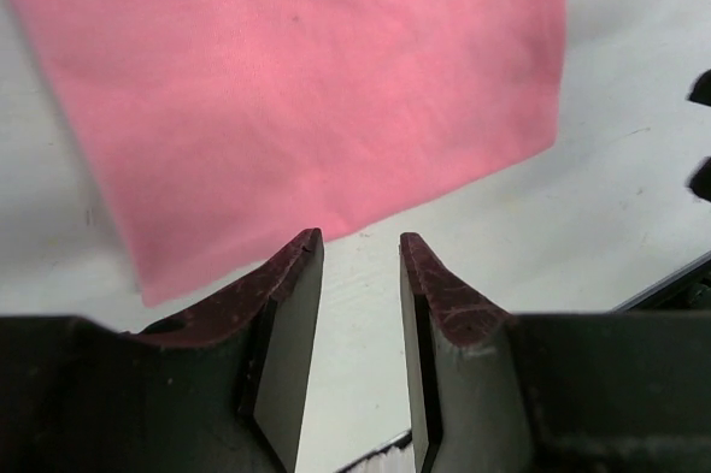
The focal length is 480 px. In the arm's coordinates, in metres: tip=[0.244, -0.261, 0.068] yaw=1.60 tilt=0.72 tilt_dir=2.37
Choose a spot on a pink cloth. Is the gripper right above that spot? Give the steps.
Pink cloth: at (271, 66)
Spot straight below the gripper: (291, 183)
Error right in the image ≈ -0.005 m
Error up in the image ≈ 0.047 m
Image right, in the arm's axes = (cos(yaw), sin(yaw)) = (cos(1.60), sin(1.60)) = (-0.029, 1.000)
Image up, in the arm's axes = (-sin(yaw), cos(yaw)) = (-1.000, -0.029)
Move = error right × image right + error up × image up = -0.005 × (-0.029, 1.000) + 0.047 × (-1.000, -0.029) = (-0.047, -0.006) m
Goal = tip + move = (0.244, -0.261) + (-0.047, -0.006) = (0.197, -0.267) m
Distance to move = √((-0.047)² + (-0.006)²) = 0.047 m
Lined up (within 0.02 m)? 0.047 ≥ 0.02, so no
